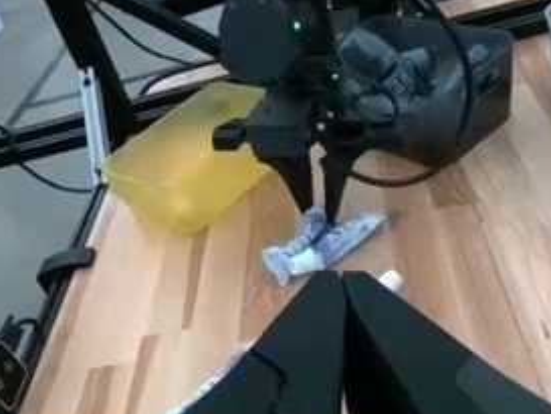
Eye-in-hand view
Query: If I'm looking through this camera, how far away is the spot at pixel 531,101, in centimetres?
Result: 68.4 cm.
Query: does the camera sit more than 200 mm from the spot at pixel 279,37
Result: Yes.
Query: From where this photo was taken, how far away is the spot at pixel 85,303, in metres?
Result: 0.627 m.
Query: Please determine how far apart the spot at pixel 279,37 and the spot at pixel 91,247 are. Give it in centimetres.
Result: 33.4 cm.
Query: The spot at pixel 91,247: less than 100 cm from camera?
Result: Yes.
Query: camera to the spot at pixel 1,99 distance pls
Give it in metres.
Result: 3.628 m.
